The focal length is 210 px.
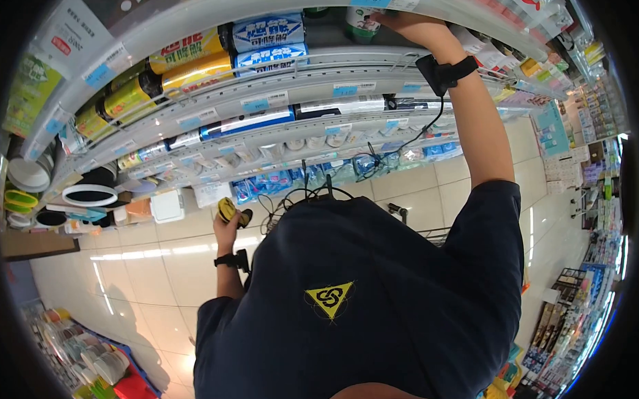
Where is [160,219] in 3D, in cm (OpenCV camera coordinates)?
(-93.5, 13.1, 98.4)

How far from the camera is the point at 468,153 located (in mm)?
263

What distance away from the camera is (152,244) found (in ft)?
4.679

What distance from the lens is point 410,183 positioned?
5.049ft

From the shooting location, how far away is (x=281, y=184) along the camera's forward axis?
1227 millimetres

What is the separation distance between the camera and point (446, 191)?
5.466 feet

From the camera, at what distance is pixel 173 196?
96.8 centimetres

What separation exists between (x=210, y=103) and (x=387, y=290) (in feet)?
1.265

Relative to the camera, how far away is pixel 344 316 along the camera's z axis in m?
0.198

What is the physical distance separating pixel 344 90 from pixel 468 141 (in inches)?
8.87

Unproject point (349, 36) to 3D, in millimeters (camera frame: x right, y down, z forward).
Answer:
(61, -314, 313)

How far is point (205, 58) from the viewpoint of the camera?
236 millimetres

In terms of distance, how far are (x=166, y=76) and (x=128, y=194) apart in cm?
97.3

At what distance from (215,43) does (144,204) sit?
1.197m

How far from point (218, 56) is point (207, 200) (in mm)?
981

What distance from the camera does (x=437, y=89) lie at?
0.891ft

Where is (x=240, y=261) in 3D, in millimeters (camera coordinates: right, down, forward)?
(-222, 179, 554)
